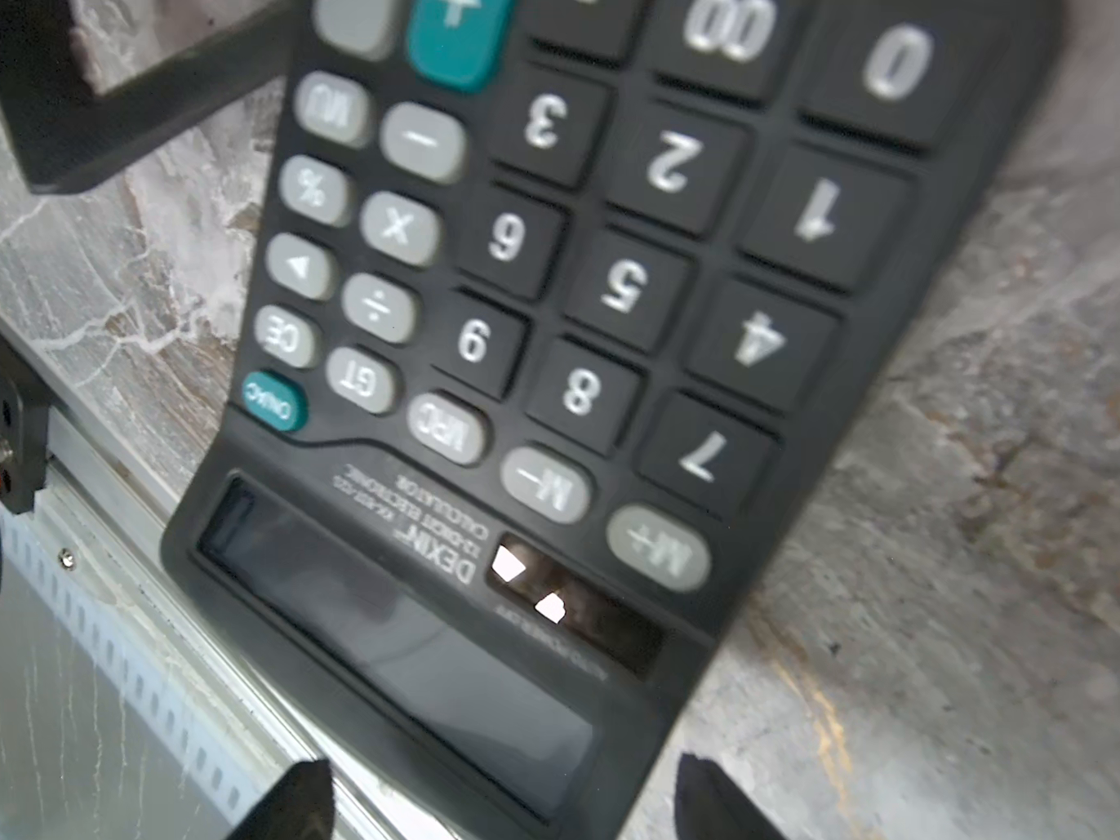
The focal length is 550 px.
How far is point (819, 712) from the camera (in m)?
0.11
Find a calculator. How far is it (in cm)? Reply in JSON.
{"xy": [618, 212], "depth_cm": 7.8}
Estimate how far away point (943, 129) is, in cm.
6.3
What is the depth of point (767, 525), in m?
0.08
